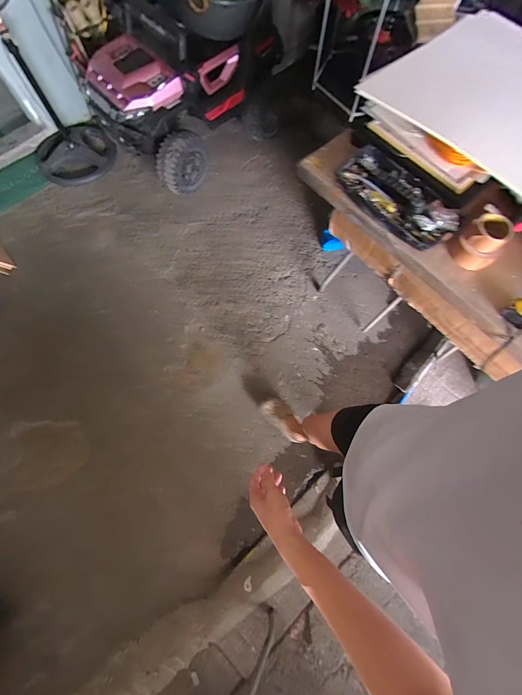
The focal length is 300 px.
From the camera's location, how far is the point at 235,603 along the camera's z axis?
3.832 ft

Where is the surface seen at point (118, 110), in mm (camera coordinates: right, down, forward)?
(-669, -1112, 1401)

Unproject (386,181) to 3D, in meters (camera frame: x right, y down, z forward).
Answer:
(0.342, -0.454, 0.817)

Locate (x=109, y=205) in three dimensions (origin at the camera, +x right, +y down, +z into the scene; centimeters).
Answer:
(-89.6, -83.9, 176.1)

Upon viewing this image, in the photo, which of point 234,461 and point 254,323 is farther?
point 254,323

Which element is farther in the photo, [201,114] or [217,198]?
[217,198]

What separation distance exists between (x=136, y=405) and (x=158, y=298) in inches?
22.37

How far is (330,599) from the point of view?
0.404 meters

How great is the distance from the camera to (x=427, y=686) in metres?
0.333

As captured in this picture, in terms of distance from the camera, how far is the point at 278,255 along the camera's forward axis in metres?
1.689

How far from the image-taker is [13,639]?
3.519 ft

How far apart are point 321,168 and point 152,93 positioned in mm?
1055

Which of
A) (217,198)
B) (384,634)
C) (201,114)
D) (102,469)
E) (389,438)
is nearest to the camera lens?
(384,634)

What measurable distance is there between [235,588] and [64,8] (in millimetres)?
2712

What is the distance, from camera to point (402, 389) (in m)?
1.456

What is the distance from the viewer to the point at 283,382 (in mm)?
1467

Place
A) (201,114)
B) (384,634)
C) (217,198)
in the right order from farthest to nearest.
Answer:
(217,198) > (201,114) > (384,634)

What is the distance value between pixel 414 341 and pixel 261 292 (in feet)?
2.736

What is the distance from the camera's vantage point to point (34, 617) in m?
1.141

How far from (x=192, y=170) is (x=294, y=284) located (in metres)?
0.866

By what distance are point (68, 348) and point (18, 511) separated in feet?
2.457

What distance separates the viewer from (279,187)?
1828 millimetres

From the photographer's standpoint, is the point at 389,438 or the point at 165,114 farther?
the point at 165,114
